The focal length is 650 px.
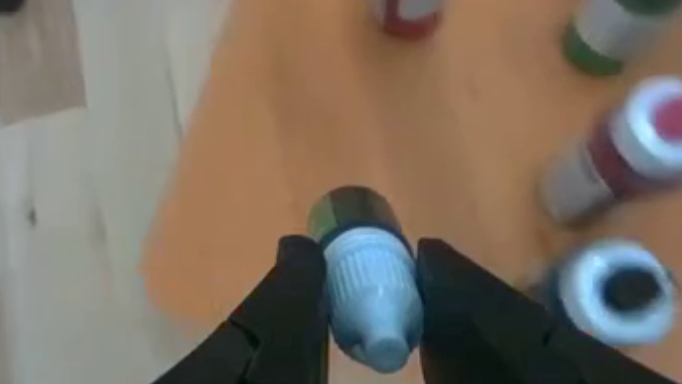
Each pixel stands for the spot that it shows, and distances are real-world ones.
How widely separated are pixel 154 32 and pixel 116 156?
67 mm

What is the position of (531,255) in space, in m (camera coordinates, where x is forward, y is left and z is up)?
(0.287, -0.082, -0.027)

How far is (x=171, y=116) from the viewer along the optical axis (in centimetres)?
30.9

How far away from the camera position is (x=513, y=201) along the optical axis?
29.3cm

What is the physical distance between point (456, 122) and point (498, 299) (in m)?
0.228

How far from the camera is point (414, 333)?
96mm

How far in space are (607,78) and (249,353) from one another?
28.1 centimetres

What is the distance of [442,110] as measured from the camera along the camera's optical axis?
12.01 inches

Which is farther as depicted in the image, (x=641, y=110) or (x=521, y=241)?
(x=521, y=241)

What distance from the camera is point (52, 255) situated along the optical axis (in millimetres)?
295

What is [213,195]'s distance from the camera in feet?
0.983

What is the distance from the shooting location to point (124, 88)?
31.4 cm

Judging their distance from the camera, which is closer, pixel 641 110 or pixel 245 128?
pixel 641 110

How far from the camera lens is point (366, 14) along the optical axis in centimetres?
31.9

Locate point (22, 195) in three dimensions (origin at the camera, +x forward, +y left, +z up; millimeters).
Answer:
(303, 153, -2)

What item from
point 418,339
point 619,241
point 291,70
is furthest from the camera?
point 291,70

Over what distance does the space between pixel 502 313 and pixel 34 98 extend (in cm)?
29.8

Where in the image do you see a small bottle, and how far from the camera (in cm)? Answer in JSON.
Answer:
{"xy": [364, 285], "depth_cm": 9.7}
